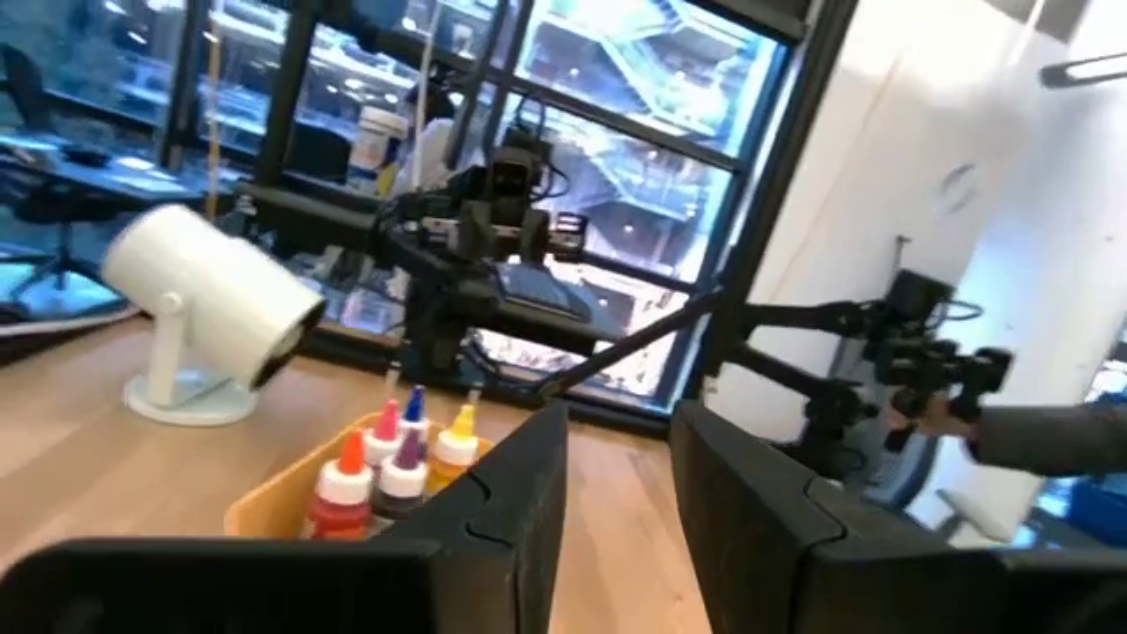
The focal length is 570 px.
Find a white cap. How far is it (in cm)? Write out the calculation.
Location: (342, 486)
Opposite edges: (319, 479), (371, 488)
Span in pixels = sqrt((371 - 319)^2 + (488 - 479)^2) = 53 px
Actual span: about 2.8 cm
Depth = focal length * actual span / span in pixels = 570 * 2.8 / 53 = 30.1 cm
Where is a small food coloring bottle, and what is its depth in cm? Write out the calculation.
Location: (400, 483)
Opposite edges: (381, 477), (423, 490)
Span in pixels = sqrt((423 - 381)^2 + (490 - 477)^2) = 44 px
Actual span: about 2.6 cm
Depth = focal length * actual span / span in pixels = 570 * 2.6 / 44 = 33.7 cm
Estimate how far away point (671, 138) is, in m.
3.199
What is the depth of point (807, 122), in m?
0.762
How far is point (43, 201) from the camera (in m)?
2.581
